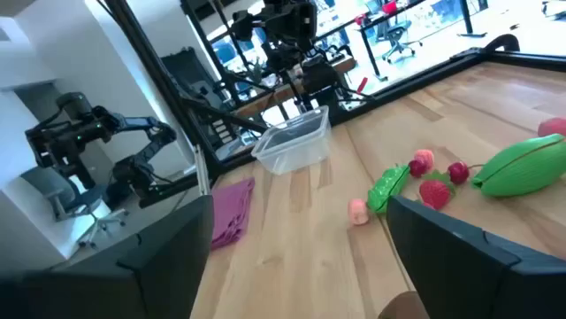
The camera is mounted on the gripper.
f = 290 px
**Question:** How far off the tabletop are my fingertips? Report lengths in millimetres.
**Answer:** 185

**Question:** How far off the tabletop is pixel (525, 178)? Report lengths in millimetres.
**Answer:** 28

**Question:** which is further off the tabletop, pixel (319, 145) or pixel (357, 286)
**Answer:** pixel (319, 145)

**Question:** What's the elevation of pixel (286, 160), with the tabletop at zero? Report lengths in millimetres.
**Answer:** 28

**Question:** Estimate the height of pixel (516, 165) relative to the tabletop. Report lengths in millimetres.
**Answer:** 41

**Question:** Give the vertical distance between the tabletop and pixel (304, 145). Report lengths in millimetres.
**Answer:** 48

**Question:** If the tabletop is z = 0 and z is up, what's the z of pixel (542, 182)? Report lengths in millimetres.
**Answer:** 18

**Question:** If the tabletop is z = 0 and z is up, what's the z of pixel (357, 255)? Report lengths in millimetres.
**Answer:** 0

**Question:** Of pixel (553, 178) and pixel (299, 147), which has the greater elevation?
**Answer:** pixel (299, 147)

